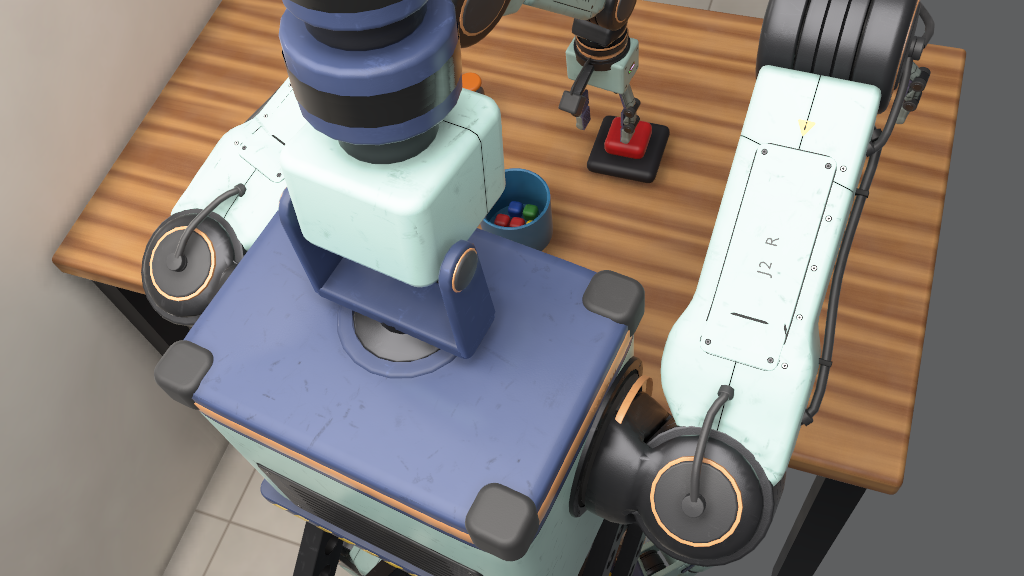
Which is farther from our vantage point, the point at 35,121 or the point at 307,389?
the point at 35,121

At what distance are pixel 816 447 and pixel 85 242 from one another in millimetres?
1053

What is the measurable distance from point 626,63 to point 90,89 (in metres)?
0.79

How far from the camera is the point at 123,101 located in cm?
146.7

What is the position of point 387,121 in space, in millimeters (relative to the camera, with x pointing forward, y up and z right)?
(490, 85, -64)

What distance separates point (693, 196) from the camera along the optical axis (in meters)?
1.33

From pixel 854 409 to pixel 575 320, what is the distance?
0.63 meters

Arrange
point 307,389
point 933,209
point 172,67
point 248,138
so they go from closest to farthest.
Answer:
point 307,389 < point 248,138 < point 933,209 < point 172,67

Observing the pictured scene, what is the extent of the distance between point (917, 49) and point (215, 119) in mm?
1140

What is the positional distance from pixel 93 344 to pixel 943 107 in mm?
1337

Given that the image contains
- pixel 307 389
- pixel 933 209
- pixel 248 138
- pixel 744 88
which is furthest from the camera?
pixel 744 88

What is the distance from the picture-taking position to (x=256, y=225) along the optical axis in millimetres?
784

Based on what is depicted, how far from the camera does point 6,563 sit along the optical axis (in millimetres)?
1454

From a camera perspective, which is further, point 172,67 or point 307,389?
point 172,67

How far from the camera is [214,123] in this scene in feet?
4.92

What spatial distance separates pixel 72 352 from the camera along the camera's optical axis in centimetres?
148.7

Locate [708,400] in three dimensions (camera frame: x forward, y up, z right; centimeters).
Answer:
(64.7, -7.6, 13.3)

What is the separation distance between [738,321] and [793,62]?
0.581 feet

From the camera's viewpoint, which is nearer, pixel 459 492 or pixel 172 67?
pixel 459 492

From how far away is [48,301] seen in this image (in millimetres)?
1412

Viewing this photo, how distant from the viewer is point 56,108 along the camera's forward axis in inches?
52.79

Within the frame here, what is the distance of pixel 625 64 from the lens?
1160mm

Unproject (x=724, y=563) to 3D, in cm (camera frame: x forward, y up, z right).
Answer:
(65.5, -18.8, 14.5)
